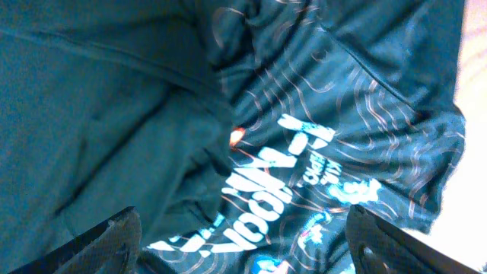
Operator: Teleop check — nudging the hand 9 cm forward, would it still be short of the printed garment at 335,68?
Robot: yes
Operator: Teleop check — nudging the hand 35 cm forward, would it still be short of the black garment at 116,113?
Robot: no
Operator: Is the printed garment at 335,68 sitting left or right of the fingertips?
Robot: right
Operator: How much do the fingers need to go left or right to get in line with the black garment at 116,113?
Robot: left by 11.6 cm
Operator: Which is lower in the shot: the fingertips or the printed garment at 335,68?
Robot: the fingertips
